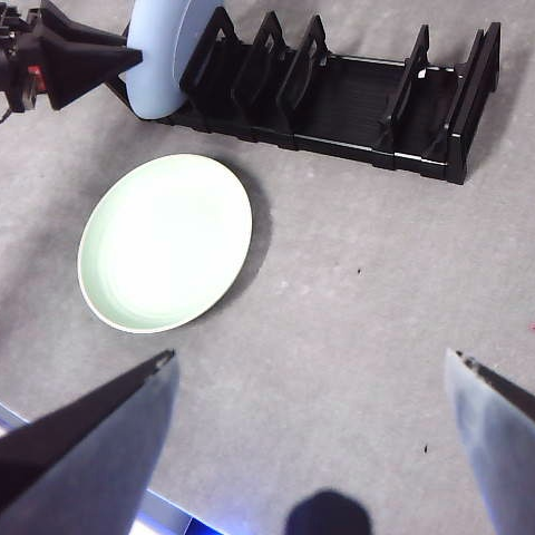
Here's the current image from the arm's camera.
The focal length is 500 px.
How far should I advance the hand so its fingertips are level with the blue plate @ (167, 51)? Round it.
40 centimeters
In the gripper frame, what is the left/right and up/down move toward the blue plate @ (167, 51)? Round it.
left 14 centimeters and up 9 centimeters
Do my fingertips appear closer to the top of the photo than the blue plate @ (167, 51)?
no
